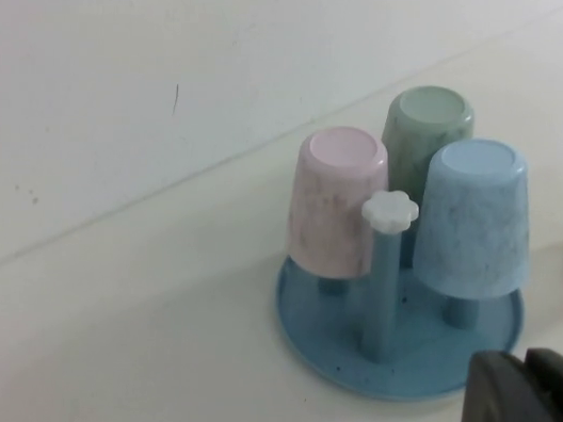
Input: i need the depth for the surface at x=4, y=53
Report lengths in millimetres.
Output: 488 millimetres.
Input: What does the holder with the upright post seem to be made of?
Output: Plastic
Input: From the camera's point of view, which is nearer: the surface at x=200, y=225 or the stand near x=405, y=371?
Output: The stand near x=405, y=371.
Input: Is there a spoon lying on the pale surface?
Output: No, there isn't.
Input: is the camera less than 400 millimetres away from the surface at x=258, y=49
Return a boolean.
Output: False
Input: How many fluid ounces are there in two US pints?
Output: Two US pints is 32 US fluid ounces.
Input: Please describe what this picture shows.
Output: Pink, green and blue cups hang upside down on a round blue stand with a central post, on a pale surface beside a white wall, with a dark gripper tip in the lower right corner.
